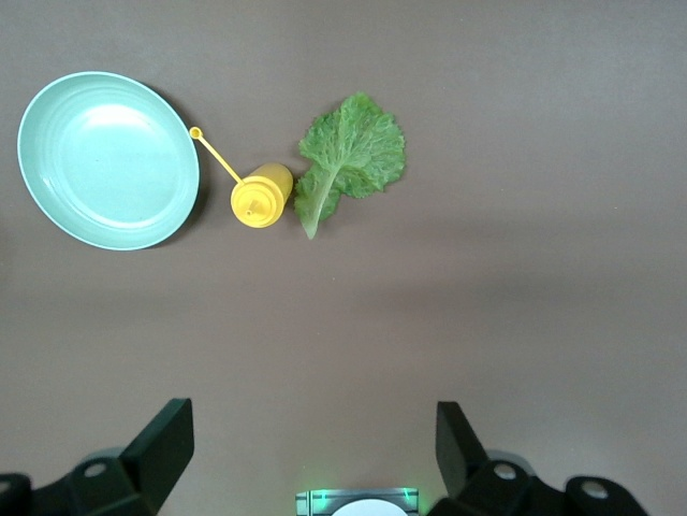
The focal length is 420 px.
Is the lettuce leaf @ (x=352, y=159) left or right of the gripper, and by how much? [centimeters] Right: 2.1 cm
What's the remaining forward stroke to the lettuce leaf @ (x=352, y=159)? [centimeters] 33.7 cm
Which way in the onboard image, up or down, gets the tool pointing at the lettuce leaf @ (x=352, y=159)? Up
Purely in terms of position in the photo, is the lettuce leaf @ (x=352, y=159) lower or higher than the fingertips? Higher
